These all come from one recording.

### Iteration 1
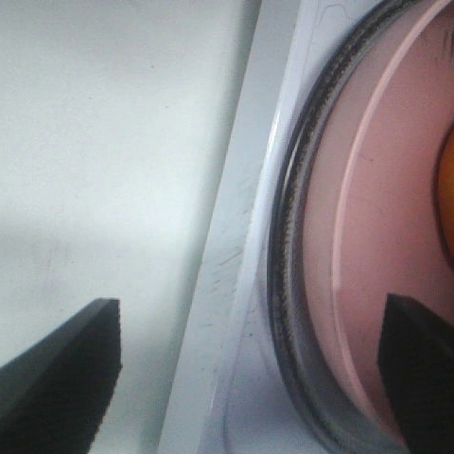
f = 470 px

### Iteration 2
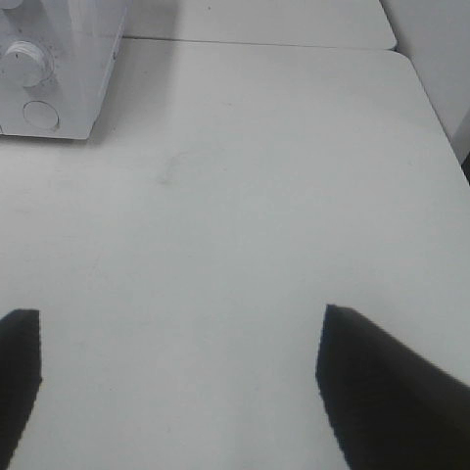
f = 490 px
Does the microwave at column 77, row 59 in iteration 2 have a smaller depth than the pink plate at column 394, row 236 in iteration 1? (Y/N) N.
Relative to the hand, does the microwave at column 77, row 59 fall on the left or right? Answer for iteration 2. Left.
